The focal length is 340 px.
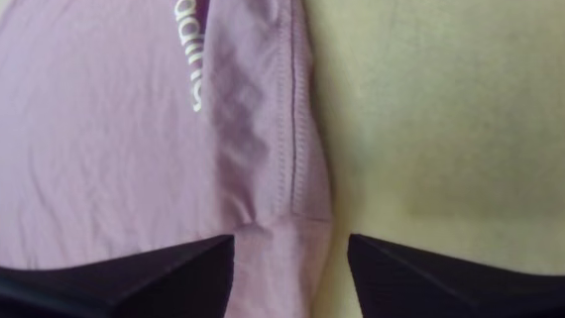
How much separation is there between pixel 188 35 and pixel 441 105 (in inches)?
4.77

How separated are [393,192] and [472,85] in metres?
0.05

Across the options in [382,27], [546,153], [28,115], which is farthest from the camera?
[28,115]

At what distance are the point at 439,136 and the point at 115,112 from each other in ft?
0.62

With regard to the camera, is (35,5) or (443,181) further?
(35,5)

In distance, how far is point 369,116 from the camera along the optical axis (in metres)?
0.14

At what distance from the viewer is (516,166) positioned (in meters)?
0.11

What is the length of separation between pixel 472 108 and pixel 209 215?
11.8 cm

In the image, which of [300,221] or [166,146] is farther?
[166,146]

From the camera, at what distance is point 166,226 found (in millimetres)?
179

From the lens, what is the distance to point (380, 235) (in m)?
0.13

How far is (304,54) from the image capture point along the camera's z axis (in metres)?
0.14

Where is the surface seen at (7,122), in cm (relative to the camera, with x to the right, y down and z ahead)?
(-32.3, -4.1, 30.0)

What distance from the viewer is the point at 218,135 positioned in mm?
141

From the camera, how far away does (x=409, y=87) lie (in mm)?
128

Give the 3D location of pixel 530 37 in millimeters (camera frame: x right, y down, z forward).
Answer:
(101, -50, 106)

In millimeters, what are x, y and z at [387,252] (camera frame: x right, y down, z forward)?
(26, 23, 79)

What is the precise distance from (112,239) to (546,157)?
0.24 m

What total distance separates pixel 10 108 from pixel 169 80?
0.28 m

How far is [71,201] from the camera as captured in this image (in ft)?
0.73

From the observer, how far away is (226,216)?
0.469 feet

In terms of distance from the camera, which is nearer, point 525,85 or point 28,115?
point 525,85

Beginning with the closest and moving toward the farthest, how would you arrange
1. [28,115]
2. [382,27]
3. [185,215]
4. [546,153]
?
[546,153], [382,27], [185,215], [28,115]
